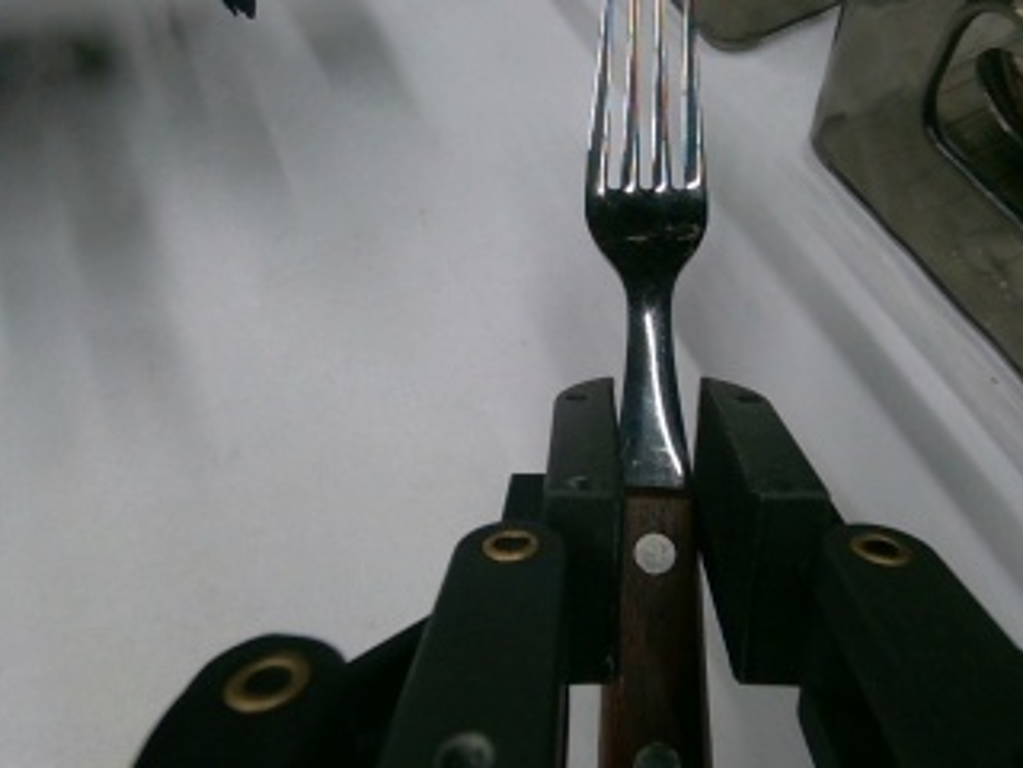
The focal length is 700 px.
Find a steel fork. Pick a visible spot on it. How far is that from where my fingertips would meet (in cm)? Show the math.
Where the fingertips would meet: at (638, 437), depth ≈ 11.2 cm
Steel fork: at (644, 203), depth ≈ 11.8 cm
Ahead = object depth − fingertip depth = 11.8 − 11.2 = 0.6 cm
Right of the fingertips ≈ 0.1 cm
Down from the fingertips ≈ -3.9 cm
Total distance = √(ahead² + right² + down²) = √(0.6² + 0.1² + (-3.9)²) = 3.9 cm
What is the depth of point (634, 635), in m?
0.079
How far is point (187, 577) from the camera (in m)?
0.147
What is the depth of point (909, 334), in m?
0.155
